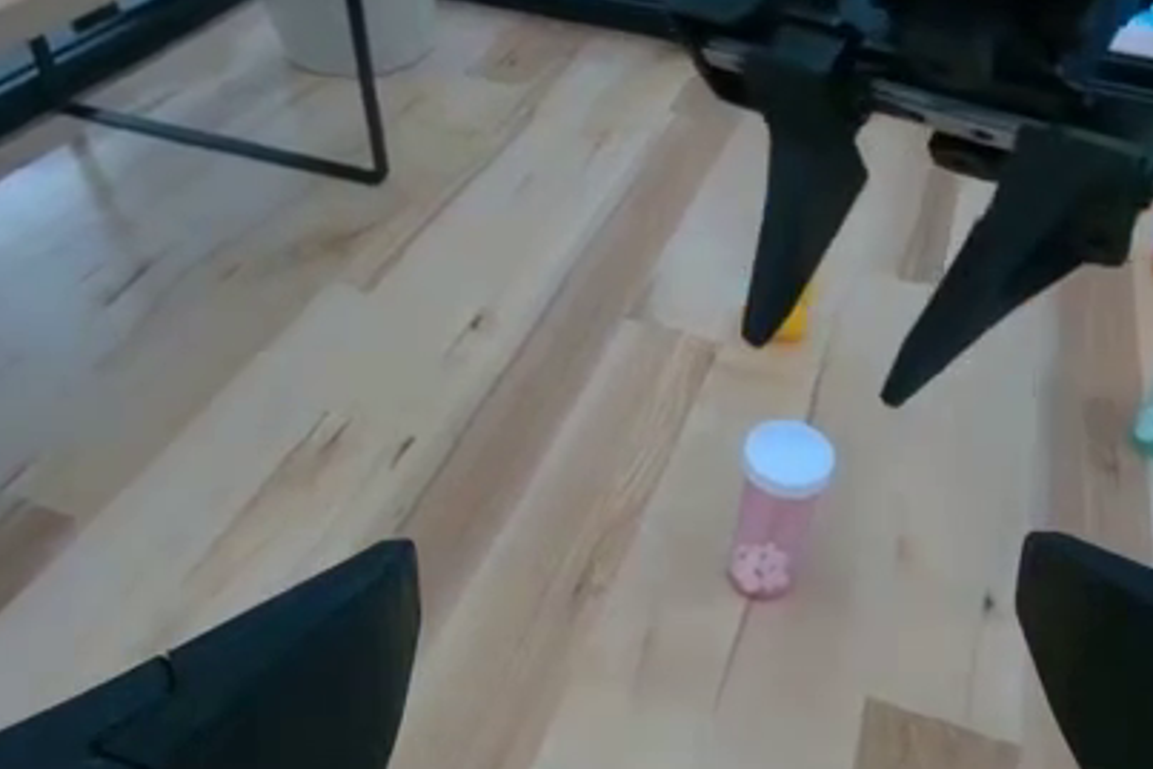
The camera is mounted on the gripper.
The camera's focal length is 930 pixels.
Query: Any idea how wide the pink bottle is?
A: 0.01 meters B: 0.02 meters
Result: B
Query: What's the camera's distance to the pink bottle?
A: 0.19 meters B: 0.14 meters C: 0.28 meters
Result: C
